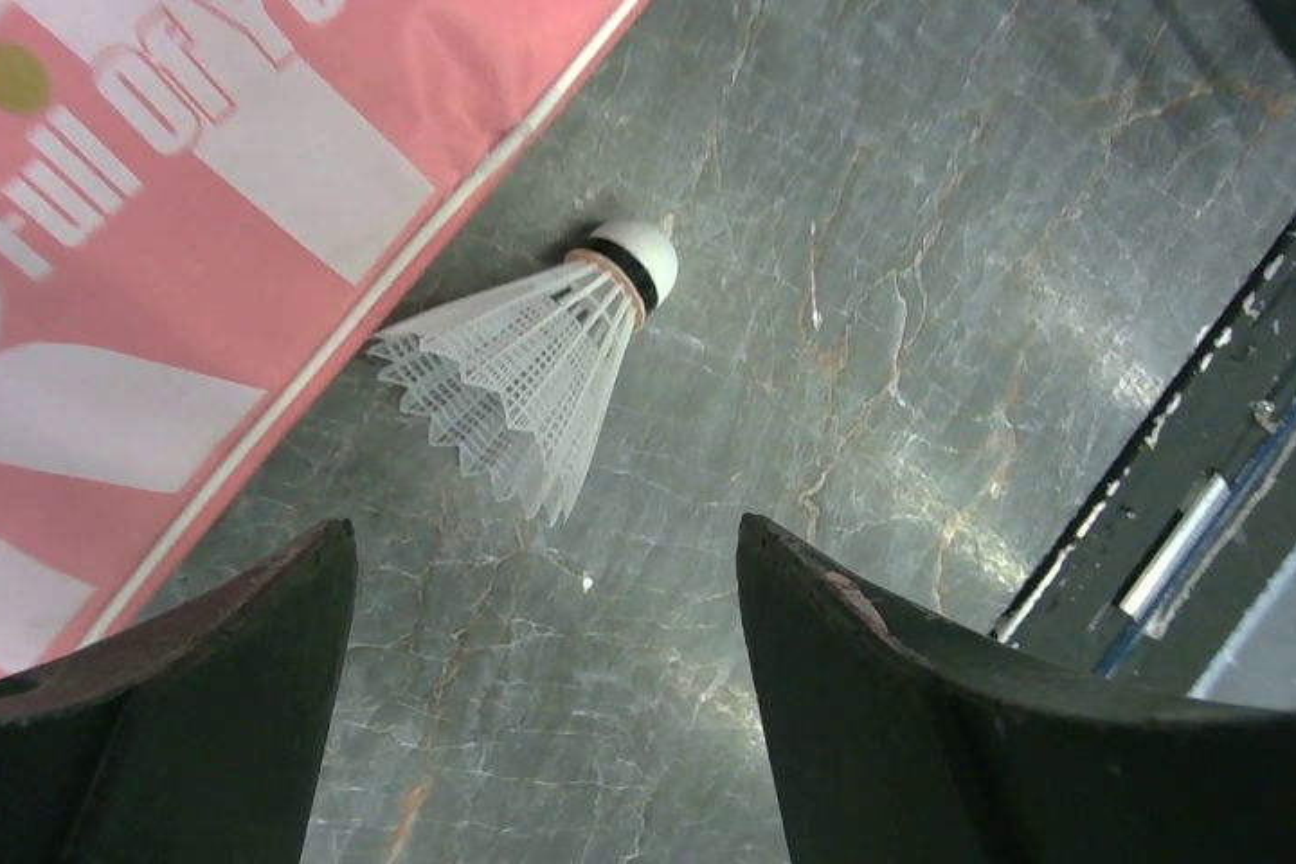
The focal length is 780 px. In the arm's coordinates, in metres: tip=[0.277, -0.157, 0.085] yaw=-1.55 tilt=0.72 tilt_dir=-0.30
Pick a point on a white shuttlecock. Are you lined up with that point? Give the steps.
White shuttlecock: pixel (501, 359)
Where the gripper would land, going straight down: (473, 448)
Error right in the image ≈ -0.001 m
Error up in the image ≈ 0.031 m
Image right, in the arm's axes = (cos(yaw), sin(yaw)) = (cos(-1.55), sin(-1.55)) = (0.021, -1.000)
Image up, in the arm's axes = (-sin(yaw), cos(yaw)) = (1.000, 0.021)
Move = error right * image right + error up * image up = -0.001 * (0.021, -1.000) + 0.031 * (1.000, 0.021) = (0.031, 0.002) m
New position = tip + move = (0.277, -0.157) + (0.031, 0.002) = (0.308, -0.155) m
Length of the move = sqrt(0.031^2 + 0.002^2) = 0.031 m
Lined up (within 0.02 m)? 0.031 >= 0.02, so no
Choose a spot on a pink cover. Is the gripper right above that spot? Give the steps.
Pink cover: pixel (125, 197)
Where the gripper would land, going straight down: (473, 448)
Error right in the image ≈ -0.074 m
Error up in the image ≈ 0.064 m
Image right, in the arm's axes = (cos(yaw), sin(yaw)) = (cos(-1.55), sin(-1.55)) = (0.021, -1.000)
Image up, in the arm's axes = (-sin(yaw), cos(yaw)) = (1.000, 0.021)
Move = error right * image right + error up * image up = -0.074 * (0.021, -1.000) + 0.064 * (1.000, 0.021) = (0.062, 0.075) m
New position = tip + move = (0.277, -0.157) + (0.062, 0.075) = (0.339, -0.082) m
Length of the move = sqrt(0.062^2 + 0.075^2) = 0.097 m
Lined up (within 0.02 m)? 0.097 >= 0.02, so no
